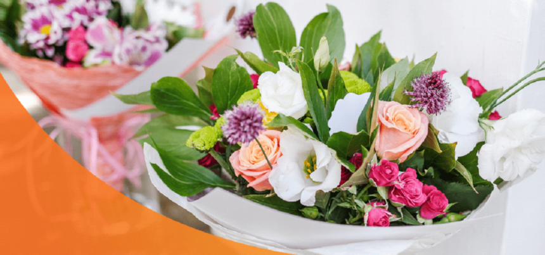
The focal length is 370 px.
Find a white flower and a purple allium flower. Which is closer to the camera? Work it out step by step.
White flower: pixel (459, 118), depth ≈ 33.1 cm
Purple allium flower: pixel (430, 93), depth ≈ 28.8 cm
Comparison: 28.8 < 33.1
Closer to the camera: purple allium flower
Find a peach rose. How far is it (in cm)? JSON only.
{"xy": [399, 130], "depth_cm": 29.3}
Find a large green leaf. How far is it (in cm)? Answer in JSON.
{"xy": [187, 176], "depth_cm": 36.2}
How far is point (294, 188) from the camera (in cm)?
30.5
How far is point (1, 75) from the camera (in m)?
0.54
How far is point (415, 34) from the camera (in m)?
0.53
